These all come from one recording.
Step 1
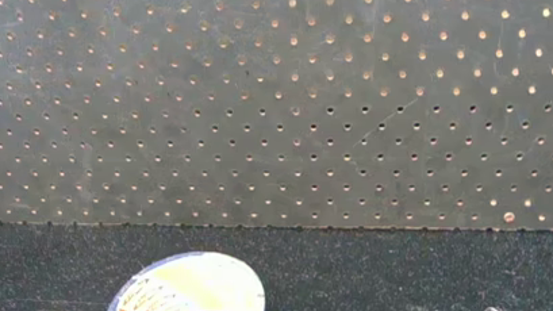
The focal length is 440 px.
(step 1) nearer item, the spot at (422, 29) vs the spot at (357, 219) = The spot at (422, 29).
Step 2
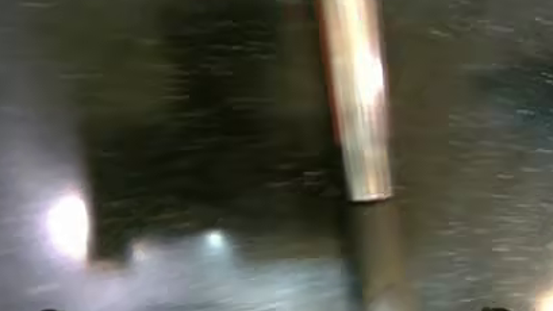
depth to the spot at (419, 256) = 155 millimetres.
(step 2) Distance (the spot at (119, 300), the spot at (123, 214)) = 28 millimetres.
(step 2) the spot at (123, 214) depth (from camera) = 129 millimetres.
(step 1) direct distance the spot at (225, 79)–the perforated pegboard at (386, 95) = 121 millimetres.
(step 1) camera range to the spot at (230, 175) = 370 millimetres.
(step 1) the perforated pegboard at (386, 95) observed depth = 329 millimetres.
